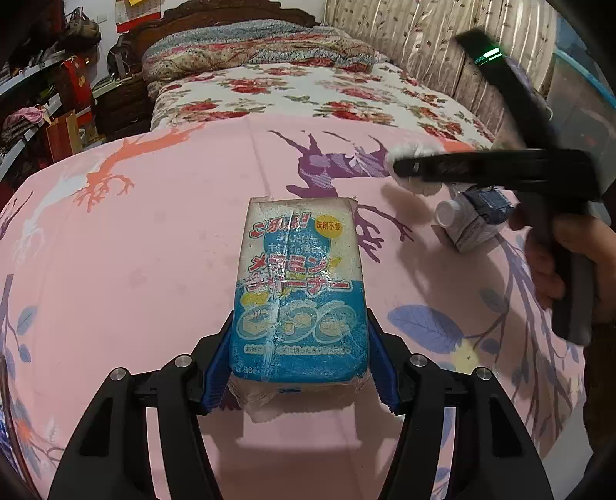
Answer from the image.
Determine whether the point at (134, 116) is located at a distance greater than 60 centimeters from the camera. Answer yes or no.
yes
What is the depth value of the point at (147, 258)? Measure in cm. Answer in a sentence.
It's roughly 15.8 centimeters from the lens.
Which one is closer up, the point at (317, 250) or the point at (358, 223)? Answer in a sentence.
The point at (317, 250) is nearer the lens.
Using depth, how far is the point at (374, 389) from the point at (363, 394)? Measure in cm. Answer in a sentence.
They're about 0.8 centimeters apart.
As seen in the photo, which lies farther from the camera: the point at (363, 394) or the point at (151, 274)? Answer in a sentence.
My answer is the point at (151, 274).
What distance is there between the point at (147, 258) and the point at (134, 116)? Measure in cm. Tell me briefly.
~167.8 centimeters
Using depth, how far is the point at (317, 250) from the point at (151, 274)? Measure in cm. Answer in a sentence.
It comes to 12.6 centimeters.
Is the point at (374, 389) less than 6 centimeters out from the lens? Answer yes or no.
no
